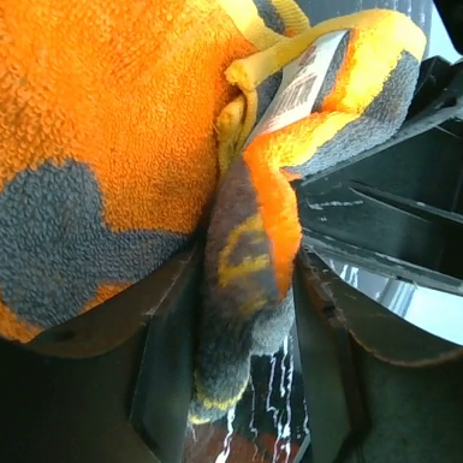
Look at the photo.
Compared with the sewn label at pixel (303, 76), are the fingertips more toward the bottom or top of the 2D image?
bottom

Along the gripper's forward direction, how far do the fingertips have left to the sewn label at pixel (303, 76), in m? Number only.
0.042

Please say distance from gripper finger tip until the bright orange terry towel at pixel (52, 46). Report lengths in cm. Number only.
8.3

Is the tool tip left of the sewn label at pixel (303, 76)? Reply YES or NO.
YES

